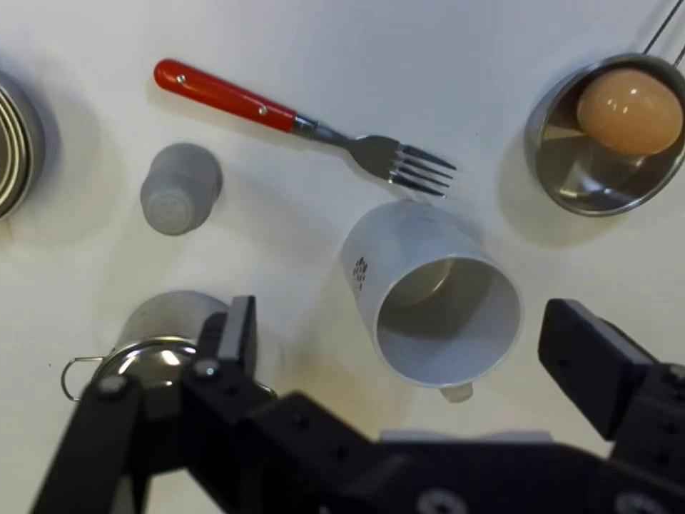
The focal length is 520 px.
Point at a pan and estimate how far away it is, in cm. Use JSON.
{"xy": [591, 185], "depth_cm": 33.5}
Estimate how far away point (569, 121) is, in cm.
31.9
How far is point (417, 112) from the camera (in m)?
0.33
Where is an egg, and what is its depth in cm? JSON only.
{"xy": [629, 113], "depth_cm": 29.3}
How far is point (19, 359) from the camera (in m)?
0.38
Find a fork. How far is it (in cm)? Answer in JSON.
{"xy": [303, 126], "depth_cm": 32.0}
